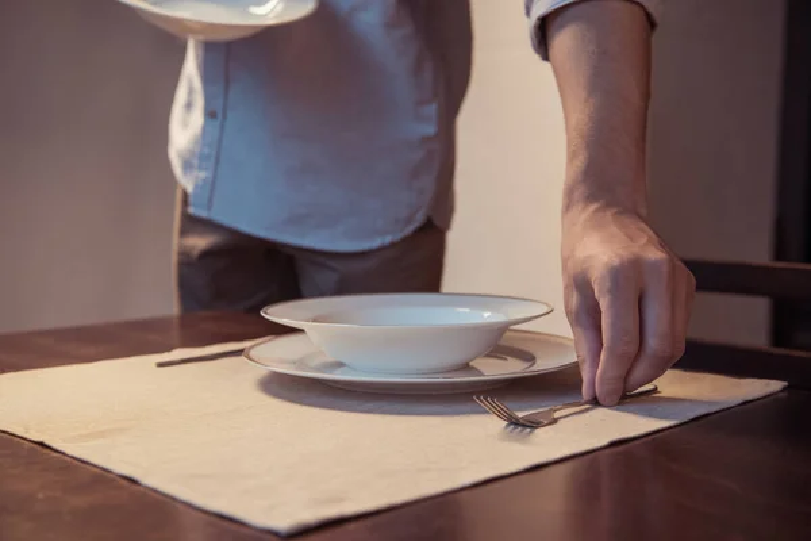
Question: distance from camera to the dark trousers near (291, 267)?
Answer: Around 1.98 metres.

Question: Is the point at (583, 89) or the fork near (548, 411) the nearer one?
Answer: The fork near (548, 411).

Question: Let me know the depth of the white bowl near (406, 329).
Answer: Around 1.19 metres.

